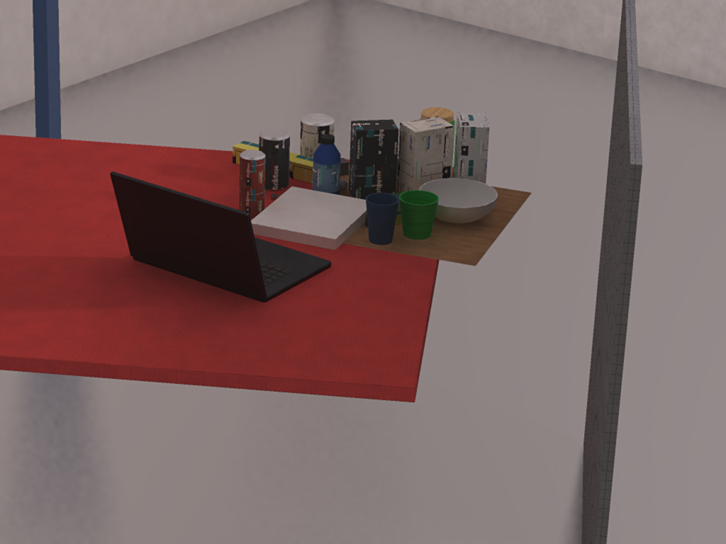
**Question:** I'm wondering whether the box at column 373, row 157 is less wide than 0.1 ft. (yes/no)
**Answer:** No.

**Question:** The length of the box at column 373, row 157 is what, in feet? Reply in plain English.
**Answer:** Judging from the image, the box at column 373, row 157 is about 0.5 ft long.

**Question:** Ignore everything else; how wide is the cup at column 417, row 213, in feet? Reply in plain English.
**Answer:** The cup at column 417, row 213 is roughly 0.2 ft across.

